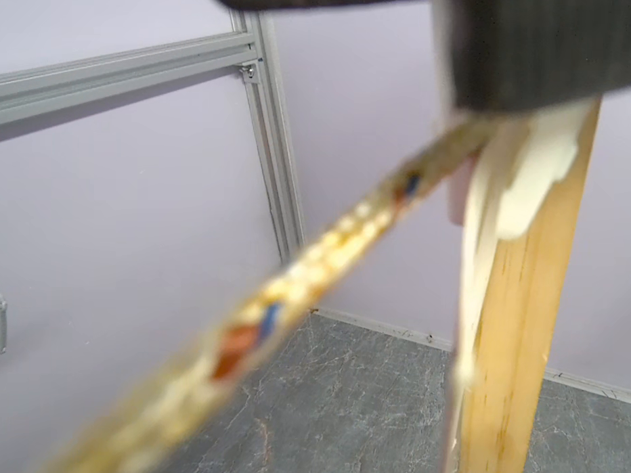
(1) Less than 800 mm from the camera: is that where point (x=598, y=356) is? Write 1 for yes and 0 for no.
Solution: 1
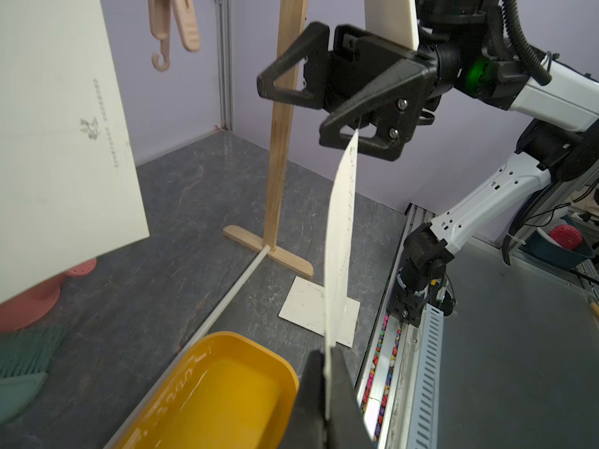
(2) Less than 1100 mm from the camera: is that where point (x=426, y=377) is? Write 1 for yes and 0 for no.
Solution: 1
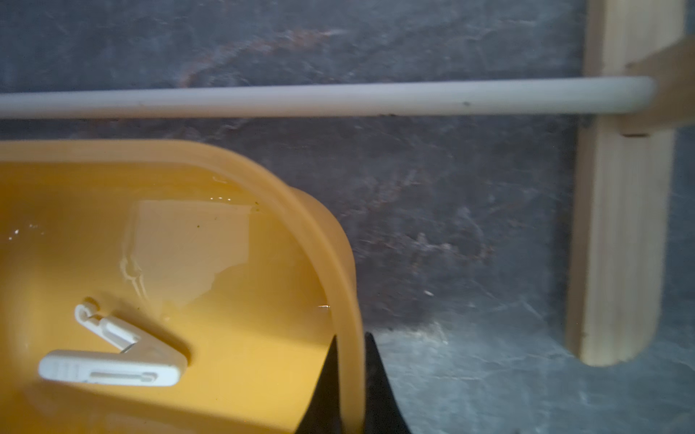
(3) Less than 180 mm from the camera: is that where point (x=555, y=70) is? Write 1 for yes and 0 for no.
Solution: 1
